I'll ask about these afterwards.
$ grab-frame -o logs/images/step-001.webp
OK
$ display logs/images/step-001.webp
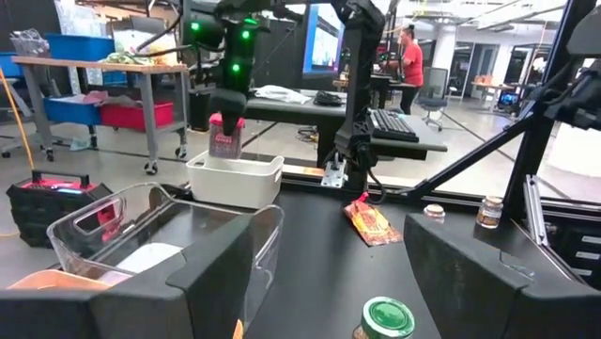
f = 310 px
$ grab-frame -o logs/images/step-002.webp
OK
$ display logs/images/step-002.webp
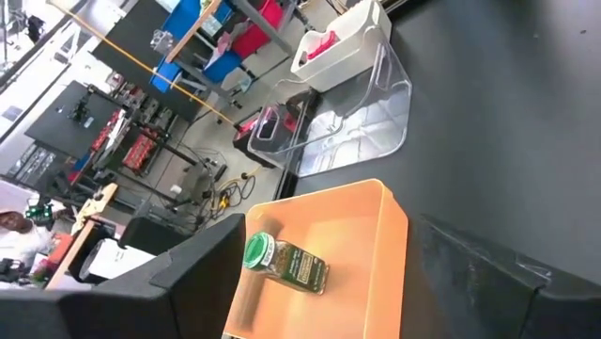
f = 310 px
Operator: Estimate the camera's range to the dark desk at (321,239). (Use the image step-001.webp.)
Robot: 0.56 m
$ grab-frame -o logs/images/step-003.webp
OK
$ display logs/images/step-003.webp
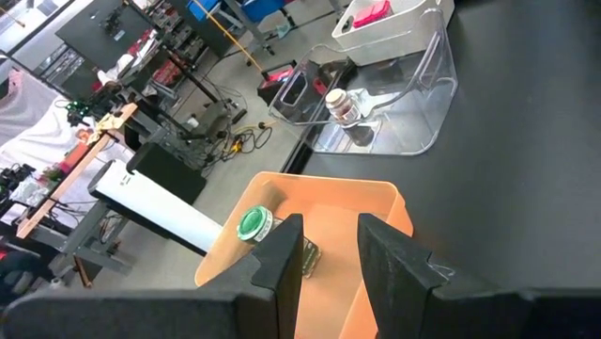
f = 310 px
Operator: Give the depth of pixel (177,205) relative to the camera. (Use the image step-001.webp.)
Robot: 0.64 m
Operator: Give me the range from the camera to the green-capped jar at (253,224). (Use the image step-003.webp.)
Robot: 0.34 m
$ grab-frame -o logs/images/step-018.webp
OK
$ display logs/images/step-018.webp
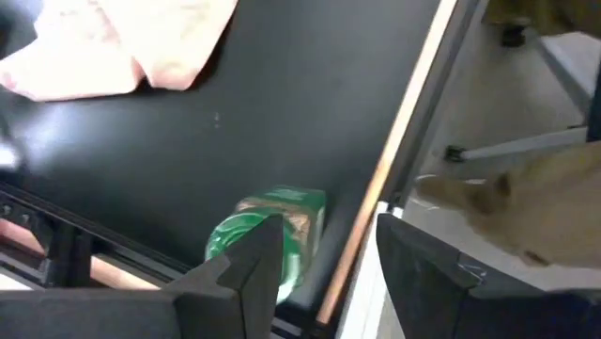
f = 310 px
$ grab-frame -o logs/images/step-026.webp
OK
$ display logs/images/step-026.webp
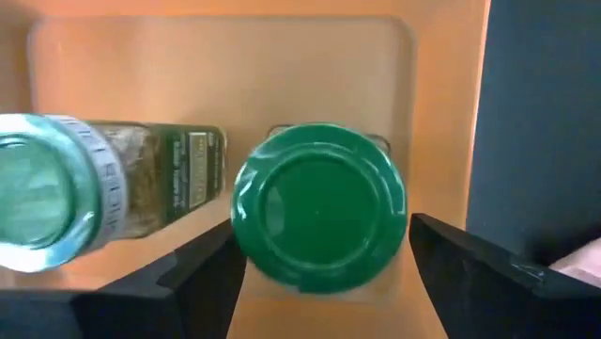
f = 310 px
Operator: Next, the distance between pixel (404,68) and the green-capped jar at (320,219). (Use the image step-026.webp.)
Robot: 0.13 m
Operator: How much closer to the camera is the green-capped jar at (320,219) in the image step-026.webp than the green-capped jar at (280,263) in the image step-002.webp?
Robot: 0.28 m
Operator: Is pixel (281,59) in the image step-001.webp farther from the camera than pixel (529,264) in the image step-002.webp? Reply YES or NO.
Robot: YES
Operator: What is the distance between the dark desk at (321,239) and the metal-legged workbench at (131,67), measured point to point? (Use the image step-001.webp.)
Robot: 2.82 m
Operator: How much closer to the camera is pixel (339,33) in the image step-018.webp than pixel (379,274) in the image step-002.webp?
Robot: 0.06 m
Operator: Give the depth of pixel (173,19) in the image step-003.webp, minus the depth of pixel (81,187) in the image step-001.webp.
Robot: 2.92 m
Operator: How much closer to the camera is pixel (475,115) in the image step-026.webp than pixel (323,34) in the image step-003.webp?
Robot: 3.06 m
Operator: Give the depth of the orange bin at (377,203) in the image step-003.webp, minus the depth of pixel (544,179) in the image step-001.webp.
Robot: -3.14 m
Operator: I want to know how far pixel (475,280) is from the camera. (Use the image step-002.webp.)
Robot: 0.07 m
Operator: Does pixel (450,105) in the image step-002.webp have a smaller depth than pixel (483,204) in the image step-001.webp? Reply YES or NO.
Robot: YES
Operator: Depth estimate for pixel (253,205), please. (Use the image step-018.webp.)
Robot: 0.15 m
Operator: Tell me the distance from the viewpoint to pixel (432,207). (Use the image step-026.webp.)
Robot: 0.18 m
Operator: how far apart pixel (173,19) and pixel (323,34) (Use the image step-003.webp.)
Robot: 2.82 m
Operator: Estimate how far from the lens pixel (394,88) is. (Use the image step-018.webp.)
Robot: 0.22 m
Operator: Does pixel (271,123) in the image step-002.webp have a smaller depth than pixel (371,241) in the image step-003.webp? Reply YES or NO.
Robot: NO
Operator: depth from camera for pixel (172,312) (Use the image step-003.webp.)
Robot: 0.04 m
